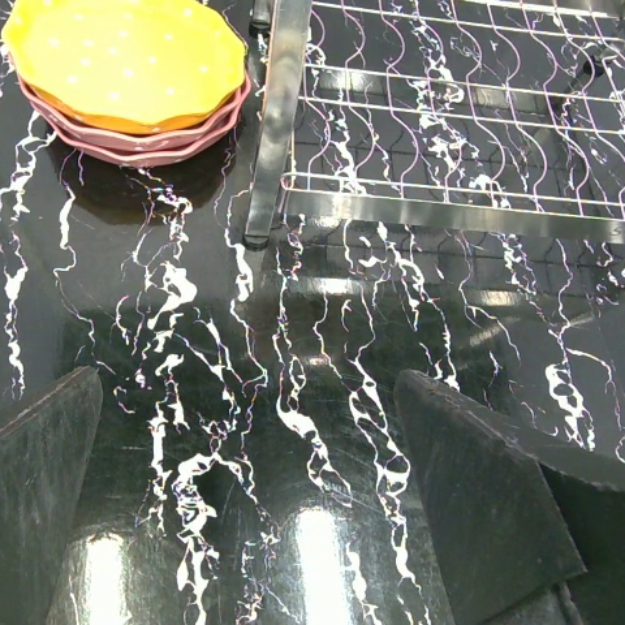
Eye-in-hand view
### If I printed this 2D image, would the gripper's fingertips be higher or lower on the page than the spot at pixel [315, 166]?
lower

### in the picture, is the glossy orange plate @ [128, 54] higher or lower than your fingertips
higher

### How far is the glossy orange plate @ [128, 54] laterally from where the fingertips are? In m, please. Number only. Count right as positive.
-0.113

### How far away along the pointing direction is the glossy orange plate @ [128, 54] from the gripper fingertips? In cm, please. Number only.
37.1

